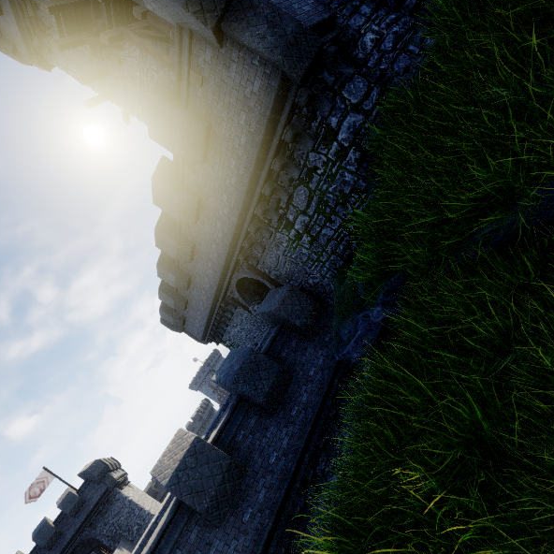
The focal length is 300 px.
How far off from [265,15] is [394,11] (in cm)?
360

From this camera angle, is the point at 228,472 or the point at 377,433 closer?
the point at 377,433

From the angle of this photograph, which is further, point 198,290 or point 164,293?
point 164,293

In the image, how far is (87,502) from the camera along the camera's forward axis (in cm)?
2885

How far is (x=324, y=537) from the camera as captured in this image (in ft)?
11.6

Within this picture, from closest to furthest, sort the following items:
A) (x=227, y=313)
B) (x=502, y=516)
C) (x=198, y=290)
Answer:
(x=502, y=516), (x=198, y=290), (x=227, y=313)

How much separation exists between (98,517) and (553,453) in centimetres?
3897

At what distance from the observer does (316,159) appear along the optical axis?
8.07m

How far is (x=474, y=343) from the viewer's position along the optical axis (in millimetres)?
3537

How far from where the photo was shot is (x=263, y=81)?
6769 millimetres

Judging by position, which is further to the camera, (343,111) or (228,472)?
(228,472)

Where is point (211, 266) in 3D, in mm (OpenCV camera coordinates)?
(-3090, -523, 13992)

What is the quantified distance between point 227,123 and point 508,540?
898cm

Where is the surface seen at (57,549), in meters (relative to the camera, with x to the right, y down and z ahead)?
(-19.27, 23.90, 26.89)

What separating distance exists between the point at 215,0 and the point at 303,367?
1035cm

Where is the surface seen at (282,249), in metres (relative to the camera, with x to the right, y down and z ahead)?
(0.19, -1.07, 11.45)

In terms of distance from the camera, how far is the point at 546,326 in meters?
3.21

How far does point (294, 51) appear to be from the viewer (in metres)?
6.13

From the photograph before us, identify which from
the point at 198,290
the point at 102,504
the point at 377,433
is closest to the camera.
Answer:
the point at 377,433

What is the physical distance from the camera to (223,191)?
393 inches

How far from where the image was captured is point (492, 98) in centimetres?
336

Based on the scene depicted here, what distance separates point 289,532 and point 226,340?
44.3ft

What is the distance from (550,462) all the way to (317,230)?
8049 millimetres
